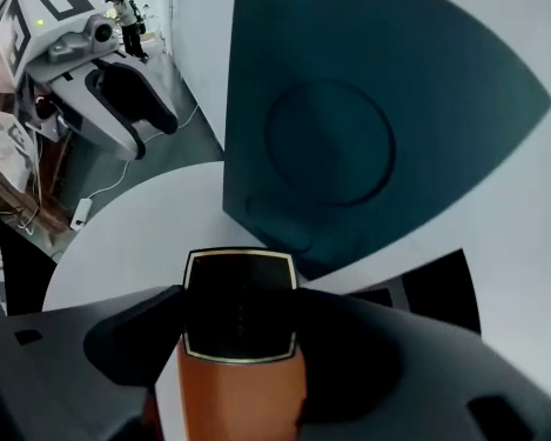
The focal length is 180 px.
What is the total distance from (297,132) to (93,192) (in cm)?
158.0

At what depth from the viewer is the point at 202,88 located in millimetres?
1203

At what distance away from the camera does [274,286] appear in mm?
99

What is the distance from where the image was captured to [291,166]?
0.122 metres

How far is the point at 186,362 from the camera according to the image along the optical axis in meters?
0.104

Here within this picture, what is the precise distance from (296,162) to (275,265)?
2.67 inches

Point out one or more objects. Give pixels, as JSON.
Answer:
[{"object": "orange bottle", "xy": [243, 407]}]

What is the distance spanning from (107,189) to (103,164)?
0.327m

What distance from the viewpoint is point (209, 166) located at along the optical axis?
0.262 m

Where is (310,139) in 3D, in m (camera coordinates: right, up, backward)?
(0.022, 0.047, -0.100)

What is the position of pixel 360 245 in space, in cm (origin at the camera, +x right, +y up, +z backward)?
(6.5, -1.9, -13.4)

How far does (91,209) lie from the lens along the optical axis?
826 millimetres

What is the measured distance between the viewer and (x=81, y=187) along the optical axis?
0.870m

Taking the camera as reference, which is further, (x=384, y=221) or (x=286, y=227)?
(x=286, y=227)

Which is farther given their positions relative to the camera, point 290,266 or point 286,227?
point 286,227

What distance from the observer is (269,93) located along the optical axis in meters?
0.091

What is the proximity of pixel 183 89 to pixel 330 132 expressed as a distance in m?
2.550

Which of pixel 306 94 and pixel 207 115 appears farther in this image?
pixel 207 115
